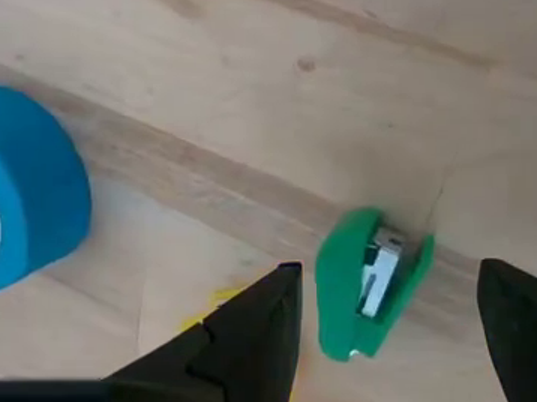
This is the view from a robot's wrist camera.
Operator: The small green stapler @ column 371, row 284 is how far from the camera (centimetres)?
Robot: 12
